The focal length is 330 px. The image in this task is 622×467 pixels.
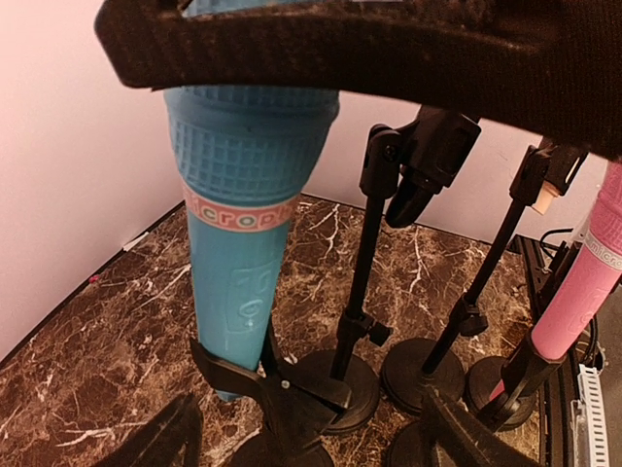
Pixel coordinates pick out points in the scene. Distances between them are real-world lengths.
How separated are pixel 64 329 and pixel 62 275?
99 millimetres

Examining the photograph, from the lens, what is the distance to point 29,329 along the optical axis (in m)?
0.38

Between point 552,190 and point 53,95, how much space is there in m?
0.60

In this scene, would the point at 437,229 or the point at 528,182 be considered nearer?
the point at 528,182

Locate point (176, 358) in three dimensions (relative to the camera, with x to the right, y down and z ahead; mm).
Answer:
(-162, 158, 387)

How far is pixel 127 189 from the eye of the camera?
556 mm

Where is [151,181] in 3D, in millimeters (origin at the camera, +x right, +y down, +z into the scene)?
(-301, -106, 611)

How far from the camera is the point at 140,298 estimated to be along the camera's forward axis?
18.23 inches

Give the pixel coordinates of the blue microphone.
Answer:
[243,243]

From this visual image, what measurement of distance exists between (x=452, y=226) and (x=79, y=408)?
770mm

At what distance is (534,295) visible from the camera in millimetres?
493

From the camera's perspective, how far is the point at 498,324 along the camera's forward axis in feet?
1.47

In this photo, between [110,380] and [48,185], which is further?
[48,185]

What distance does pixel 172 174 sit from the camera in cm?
66.7

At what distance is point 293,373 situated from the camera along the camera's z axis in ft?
0.49

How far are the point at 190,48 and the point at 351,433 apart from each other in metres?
0.38

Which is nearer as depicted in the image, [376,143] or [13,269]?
[376,143]

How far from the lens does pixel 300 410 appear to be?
134 millimetres
